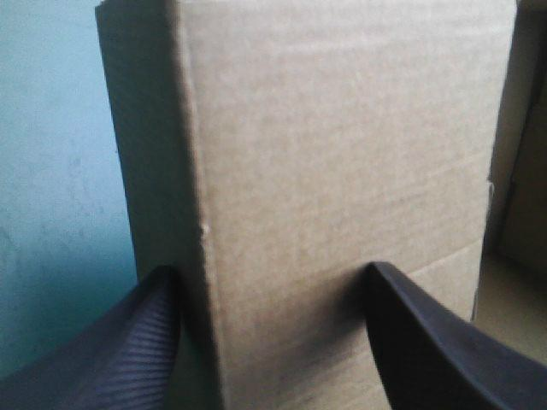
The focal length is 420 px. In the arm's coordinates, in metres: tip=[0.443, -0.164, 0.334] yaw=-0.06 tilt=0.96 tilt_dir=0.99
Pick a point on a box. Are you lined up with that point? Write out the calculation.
Box: at (304, 140)
Where the gripper would land, going straight down: (275, 294)
Gap right in the image ≈ -0.016 m, ignoring height (the point only appears right of the landing spot because of the viewpoint)
Gap up in the image ≈ 0.028 m
Image right, in the arm's axes = (cos(yaw), sin(yaw)) = (cos(-0.06), sin(-0.06)) = (0.998, -0.060)
Image up, in the arm's axes = (-sin(yaw), cos(yaw)) = (0.060, 0.998)
Move = gap right · image right + gap up · image up = -0.016 · (0.998, -0.060) + 0.028 · (0.060, 0.998) = (-0.014, 0.029) m
New position = tip + move = (0.443, -0.164) + (-0.014, 0.029) = (0.429, -0.135) m
Distance to move = √((-0.014)² + 0.029²) = 0.032 m
Lined up (within 0.02 m)? 0.032 ≥ 0.02, so no
